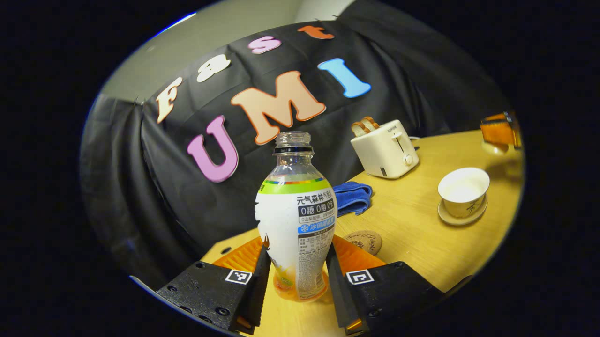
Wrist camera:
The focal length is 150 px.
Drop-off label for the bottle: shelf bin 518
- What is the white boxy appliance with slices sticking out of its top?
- A toaster
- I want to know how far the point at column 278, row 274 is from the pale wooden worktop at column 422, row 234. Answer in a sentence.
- The straight-line distance between the point at column 278, row 274 and the pale wooden worktop at column 422, row 234 is 20.3 cm.
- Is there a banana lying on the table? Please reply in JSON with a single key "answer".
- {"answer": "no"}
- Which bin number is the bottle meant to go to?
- Shelf bin 518
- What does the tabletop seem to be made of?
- It seems to be made of pale, yellowish wood.
